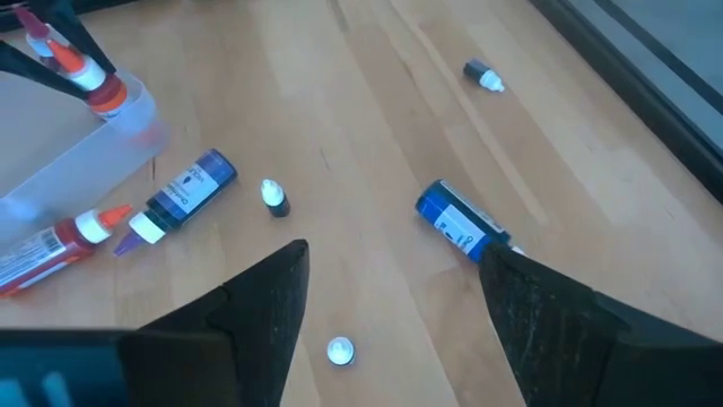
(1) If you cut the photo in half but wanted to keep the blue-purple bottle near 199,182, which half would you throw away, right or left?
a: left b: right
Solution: b
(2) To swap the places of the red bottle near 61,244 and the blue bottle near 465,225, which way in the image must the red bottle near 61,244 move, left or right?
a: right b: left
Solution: a
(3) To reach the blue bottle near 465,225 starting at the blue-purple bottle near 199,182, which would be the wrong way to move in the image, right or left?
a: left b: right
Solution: a
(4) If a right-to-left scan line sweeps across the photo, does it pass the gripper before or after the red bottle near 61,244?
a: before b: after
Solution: a
